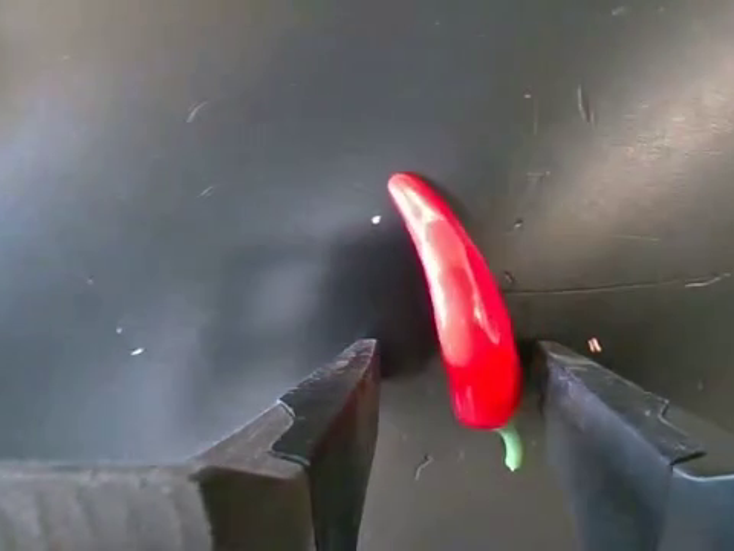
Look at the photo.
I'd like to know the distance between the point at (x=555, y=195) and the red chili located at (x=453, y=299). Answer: 3.1 cm
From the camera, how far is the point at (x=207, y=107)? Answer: 10.9 cm
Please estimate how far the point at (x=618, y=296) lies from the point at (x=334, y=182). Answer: 6.5 cm
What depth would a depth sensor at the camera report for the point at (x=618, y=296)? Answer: 9.9 cm
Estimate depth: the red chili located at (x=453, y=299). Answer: 9.4 cm
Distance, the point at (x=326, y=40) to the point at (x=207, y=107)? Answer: 2.9 cm
